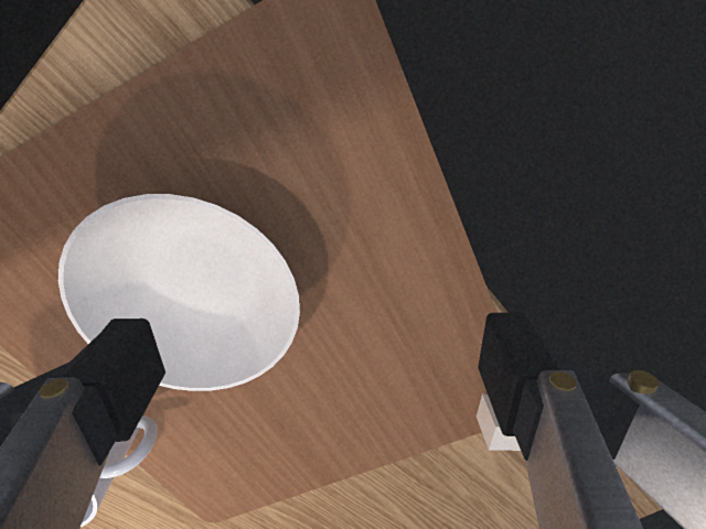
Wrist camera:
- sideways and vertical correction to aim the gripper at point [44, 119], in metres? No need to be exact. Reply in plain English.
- Lining up the fingers on point [44, 119] means moving them 0.19m left and 0.02m up.
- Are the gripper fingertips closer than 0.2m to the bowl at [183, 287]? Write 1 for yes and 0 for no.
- 0
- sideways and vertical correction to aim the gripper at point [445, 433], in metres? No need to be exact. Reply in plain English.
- The gripper is lined up with point [445, 433] once it moves 0.10m right and 0.28m down.
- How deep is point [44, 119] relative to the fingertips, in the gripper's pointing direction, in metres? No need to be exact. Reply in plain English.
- Moving straight along its axis, the tool tip reaches the level of point [44, 119] after 0.19m.
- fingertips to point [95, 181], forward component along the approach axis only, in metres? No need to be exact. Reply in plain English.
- The remaining forward travel before the fingers are even with point [95, 181] is 0.19m.
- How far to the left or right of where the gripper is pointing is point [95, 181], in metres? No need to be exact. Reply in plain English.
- The left/right displacement of point [95, 181] relative to the tool tip is 0.17m left.
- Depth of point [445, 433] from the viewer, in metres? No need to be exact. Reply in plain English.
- The camera depth at point [445, 433] is 0.41m.
